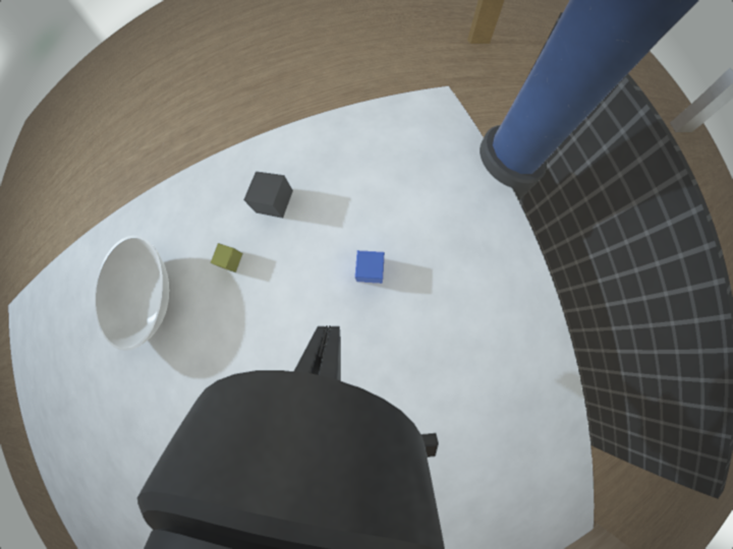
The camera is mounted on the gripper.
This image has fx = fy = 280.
Which is farther away in this picture, the cube @ x=370, y=266 or the point at x=241, y=206?
point at x=241, y=206

Which of the point at x=186, y=360 and the point at x=602, y=289 is the camera farther from?
point at x=602, y=289

How far does the camera sit from the bowl @ x=131, y=293? Use metres. Leave out the unit.
0.289

Depth of the point at x=233, y=346 from the viewer? Use metres. Leave out the unit.
0.278

